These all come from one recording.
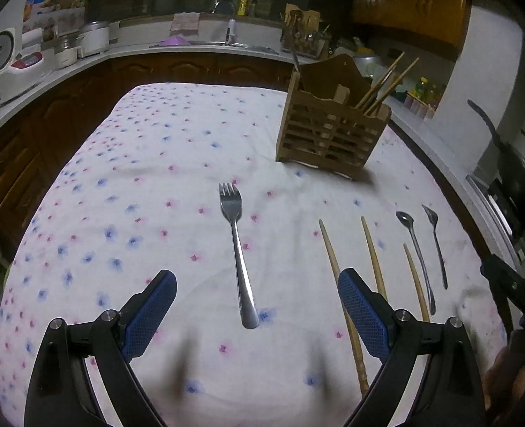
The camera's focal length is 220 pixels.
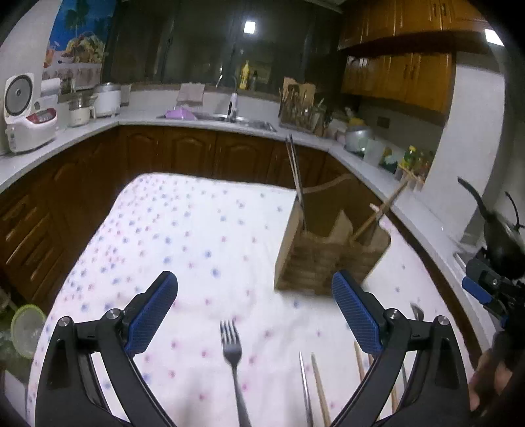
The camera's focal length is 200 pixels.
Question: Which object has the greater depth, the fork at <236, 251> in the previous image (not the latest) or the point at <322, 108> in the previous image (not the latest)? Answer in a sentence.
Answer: The farther one is the point at <322, 108> in the previous image (not the latest).

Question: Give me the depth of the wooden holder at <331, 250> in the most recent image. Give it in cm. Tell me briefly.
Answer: 25 cm from the camera.

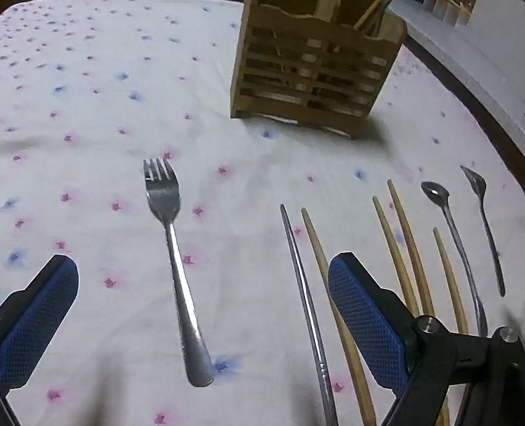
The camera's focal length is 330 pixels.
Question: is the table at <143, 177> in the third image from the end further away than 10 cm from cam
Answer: yes

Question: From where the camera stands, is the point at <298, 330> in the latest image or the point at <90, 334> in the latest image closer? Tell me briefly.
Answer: Closer: the point at <90, 334> in the latest image

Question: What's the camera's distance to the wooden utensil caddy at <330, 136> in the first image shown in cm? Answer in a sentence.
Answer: Its depth is about 28 cm.

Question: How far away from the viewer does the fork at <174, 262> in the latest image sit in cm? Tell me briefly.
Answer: Close to 20 cm.

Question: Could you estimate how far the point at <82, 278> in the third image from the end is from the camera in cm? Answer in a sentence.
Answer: It's about 14 cm away.

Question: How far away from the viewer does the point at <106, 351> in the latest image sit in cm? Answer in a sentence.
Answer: The camera is 15 cm from the point at <106, 351> in the latest image.

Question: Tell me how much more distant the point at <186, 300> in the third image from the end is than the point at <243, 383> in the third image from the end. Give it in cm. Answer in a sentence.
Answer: Depth difference is 4 cm.

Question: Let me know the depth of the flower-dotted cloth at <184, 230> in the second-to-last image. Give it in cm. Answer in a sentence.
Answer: The depth is 37 cm.

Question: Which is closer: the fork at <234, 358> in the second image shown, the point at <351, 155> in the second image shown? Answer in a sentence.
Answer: It's the fork at <234, 358> in the second image shown.

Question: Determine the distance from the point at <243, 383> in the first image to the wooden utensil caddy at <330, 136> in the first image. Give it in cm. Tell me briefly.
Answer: Estimated: 31 cm.

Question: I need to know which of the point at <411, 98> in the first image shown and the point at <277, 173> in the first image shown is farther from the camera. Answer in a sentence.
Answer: My answer is the point at <411, 98> in the first image shown.

